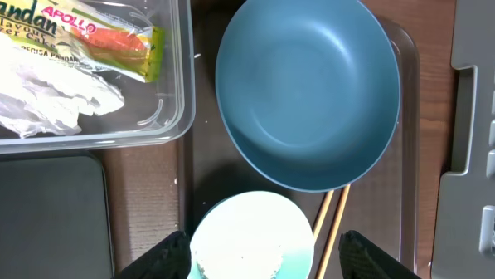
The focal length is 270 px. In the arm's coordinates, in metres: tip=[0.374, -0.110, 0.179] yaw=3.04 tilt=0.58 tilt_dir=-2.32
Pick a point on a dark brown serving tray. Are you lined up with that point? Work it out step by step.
Dark brown serving tray: at (217, 175)
Where the gripper would land: (194, 183)
Error right in the picture ≈ 0.023 m
Error up in the picture ≈ 0.006 m
Picture right, in the arm's axes = (cos(yaw), sin(yaw)) = (cos(3.04), sin(3.04)) = (-0.995, 0.101)
Picture up, in the arm's axes = (-sin(yaw), cos(yaw)) = (-0.101, -0.995)
Move = error right * picture right + error up * picture up = 0.023 * (-0.995, 0.101) + 0.006 * (-0.101, -0.995) = (-0.023, -0.004) m
New position = tip + move = (0.374, -0.110) + (-0.023, -0.004) = (0.351, -0.114) m
Distance to move = sqrt((-0.023)^2 + (-0.004)^2) = 0.023 m
Lined up (within 0.02 m)? 0.023 >= 0.02, so no
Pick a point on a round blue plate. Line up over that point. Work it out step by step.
Round blue plate: at (308, 88)
Where the gripper would land: (194, 183)
Error right in the picture ≈ 0.124 m
Error up in the picture ≈ 0.103 m
Picture right, in the arm's axes = (cos(yaw), sin(yaw)) = (cos(3.04), sin(3.04)) = (-0.995, 0.101)
Picture up, in the arm's axes = (-sin(yaw), cos(yaw)) = (-0.101, -0.995)
Move = error right * picture right + error up * picture up = 0.124 * (-0.995, 0.101) + 0.103 * (-0.101, -0.995) = (-0.134, -0.090) m
New position = tip + move = (0.374, -0.110) + (-0.134, -0.090) = (0.240, -0.200) m
Distance to move = sqrt((-0.134)^2 + (-0.090)^2) = 0.161 m
Lined up already (within 0.02 m)? 0.161 >= 0.02, so no
